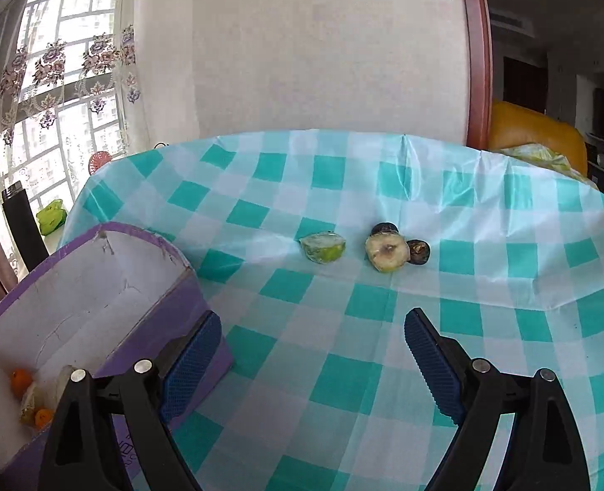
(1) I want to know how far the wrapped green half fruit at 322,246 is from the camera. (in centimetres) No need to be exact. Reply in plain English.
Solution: Approximately 35 cm.
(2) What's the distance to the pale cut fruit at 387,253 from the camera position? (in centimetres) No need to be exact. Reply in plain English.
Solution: 34 cm, roughly.
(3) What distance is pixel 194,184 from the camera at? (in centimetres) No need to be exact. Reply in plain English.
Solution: Around 42 cm.
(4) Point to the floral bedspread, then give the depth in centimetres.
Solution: The camera can't see the floral bedspread from here.
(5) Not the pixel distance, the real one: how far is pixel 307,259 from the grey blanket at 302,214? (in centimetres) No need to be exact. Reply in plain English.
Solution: I don't see the grey blanket anywhere in the frame.
